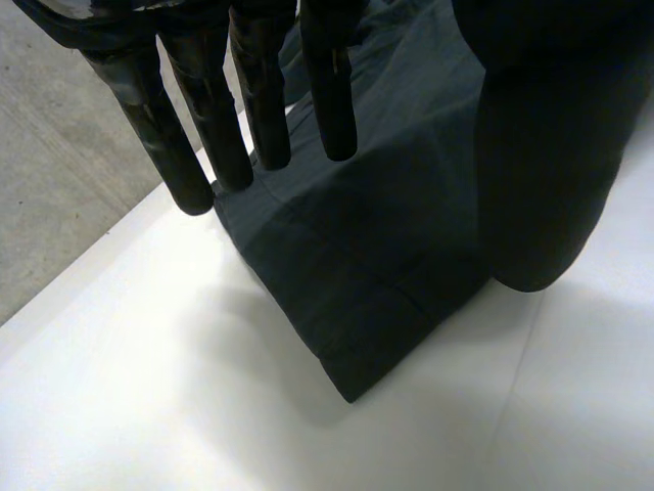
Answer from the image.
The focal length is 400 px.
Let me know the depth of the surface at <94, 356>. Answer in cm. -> 23.2 centimetres or so.
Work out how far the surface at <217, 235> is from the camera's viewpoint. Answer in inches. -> It's 10.6 inches away.
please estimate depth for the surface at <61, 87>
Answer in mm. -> 489 millimetres, roughly.
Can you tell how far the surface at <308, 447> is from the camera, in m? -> 0.120 metres from the camera.
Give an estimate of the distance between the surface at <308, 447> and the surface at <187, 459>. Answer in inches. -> 1.8 inches or so.
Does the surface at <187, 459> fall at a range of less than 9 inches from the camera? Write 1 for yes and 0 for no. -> 1
